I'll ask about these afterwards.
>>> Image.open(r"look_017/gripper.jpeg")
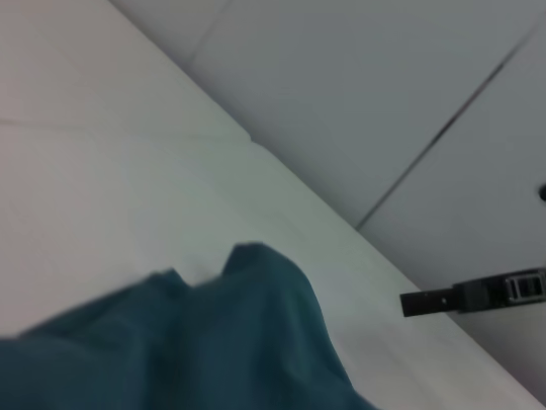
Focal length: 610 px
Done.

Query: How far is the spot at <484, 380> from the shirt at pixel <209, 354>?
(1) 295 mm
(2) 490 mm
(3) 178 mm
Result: 2
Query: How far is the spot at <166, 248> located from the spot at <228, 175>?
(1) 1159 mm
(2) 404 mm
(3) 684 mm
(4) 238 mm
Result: 4
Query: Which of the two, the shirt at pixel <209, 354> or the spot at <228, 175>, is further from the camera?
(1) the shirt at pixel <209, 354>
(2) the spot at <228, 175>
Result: 2
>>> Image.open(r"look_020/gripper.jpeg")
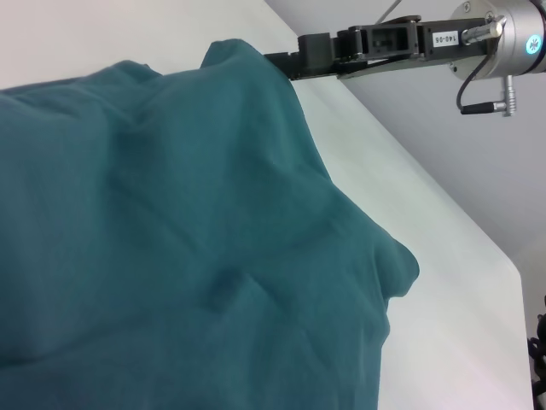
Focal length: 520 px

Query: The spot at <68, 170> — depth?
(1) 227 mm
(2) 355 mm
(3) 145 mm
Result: 1
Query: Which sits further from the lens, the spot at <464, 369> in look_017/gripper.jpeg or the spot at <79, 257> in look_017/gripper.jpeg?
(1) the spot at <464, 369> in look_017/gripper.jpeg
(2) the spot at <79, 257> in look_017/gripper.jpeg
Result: 1
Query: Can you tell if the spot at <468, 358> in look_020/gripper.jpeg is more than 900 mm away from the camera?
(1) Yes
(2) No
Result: 2
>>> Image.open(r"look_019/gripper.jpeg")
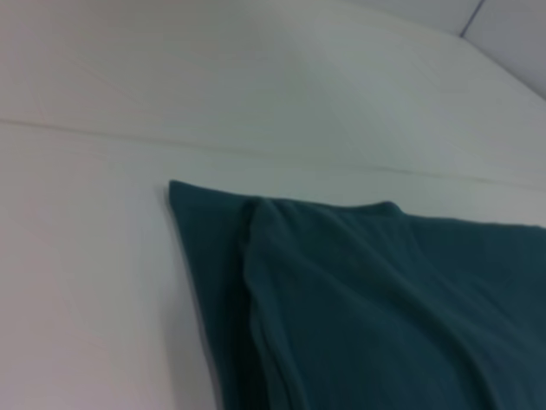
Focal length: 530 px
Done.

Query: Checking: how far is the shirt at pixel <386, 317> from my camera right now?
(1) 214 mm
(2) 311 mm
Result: 2
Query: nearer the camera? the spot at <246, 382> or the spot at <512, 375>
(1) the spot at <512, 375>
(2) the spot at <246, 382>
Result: 2
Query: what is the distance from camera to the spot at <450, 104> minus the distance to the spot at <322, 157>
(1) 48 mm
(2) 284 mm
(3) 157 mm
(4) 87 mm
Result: 2
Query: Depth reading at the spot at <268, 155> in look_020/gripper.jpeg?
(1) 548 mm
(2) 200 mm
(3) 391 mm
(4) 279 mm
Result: 4
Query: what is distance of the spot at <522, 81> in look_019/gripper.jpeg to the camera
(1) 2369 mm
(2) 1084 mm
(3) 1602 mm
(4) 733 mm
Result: 2
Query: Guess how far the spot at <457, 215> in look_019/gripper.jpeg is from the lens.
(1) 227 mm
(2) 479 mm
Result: 2
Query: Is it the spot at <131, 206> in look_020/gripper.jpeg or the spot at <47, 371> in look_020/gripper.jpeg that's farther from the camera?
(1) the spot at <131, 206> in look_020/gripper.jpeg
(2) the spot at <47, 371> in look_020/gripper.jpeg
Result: 1
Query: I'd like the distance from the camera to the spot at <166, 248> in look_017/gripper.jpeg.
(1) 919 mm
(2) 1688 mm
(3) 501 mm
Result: 3
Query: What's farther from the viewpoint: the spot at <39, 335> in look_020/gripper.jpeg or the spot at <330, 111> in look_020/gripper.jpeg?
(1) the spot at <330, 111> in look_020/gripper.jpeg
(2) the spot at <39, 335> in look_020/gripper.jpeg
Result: 1
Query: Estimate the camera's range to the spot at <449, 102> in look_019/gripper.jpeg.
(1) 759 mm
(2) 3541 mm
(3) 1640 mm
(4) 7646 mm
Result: 1
